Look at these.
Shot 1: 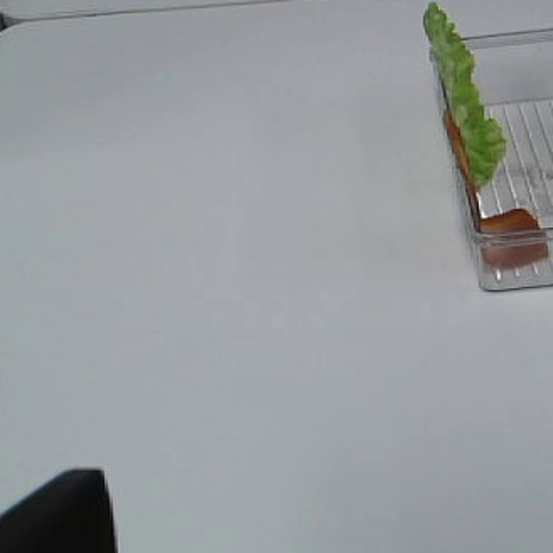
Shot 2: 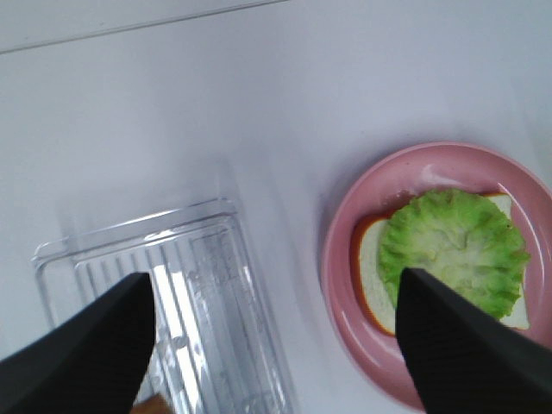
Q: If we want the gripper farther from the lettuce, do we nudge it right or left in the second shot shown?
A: left
